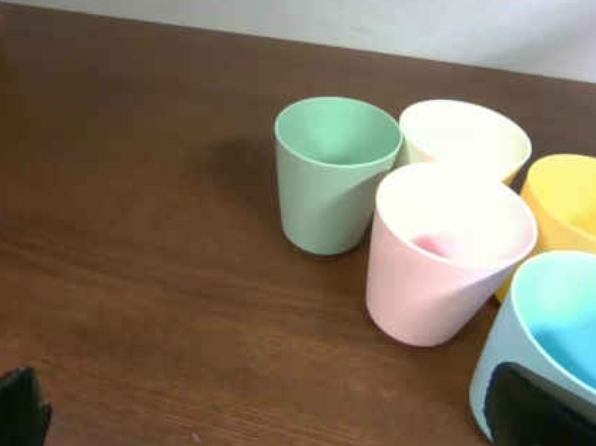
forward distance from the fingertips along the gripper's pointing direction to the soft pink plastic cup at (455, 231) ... 17.1 cm
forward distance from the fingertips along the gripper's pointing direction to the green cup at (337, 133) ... 23.6 cm
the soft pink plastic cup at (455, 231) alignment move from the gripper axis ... right 10.8 cm, down 4.9 cm
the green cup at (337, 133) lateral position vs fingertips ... right 4.4 cm
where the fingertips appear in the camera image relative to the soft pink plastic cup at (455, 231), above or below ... below
